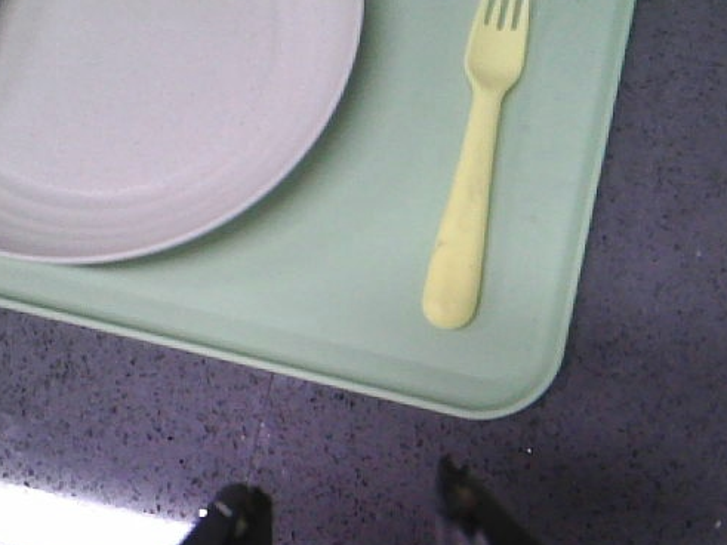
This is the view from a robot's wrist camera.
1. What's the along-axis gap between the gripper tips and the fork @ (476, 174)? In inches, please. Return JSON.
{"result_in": 8.5}
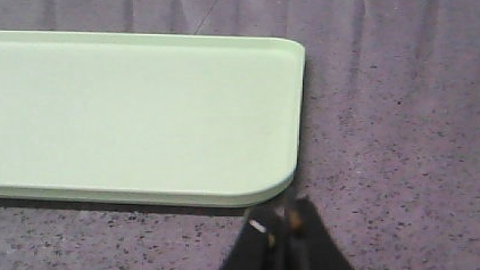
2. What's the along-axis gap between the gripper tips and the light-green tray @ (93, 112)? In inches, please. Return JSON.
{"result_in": 10.5}
